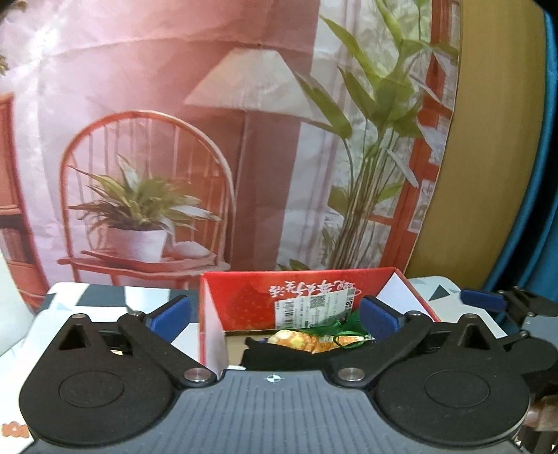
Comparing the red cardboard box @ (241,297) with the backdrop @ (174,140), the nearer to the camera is the red cardboard box.
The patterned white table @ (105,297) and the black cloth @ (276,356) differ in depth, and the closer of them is the black cloth.
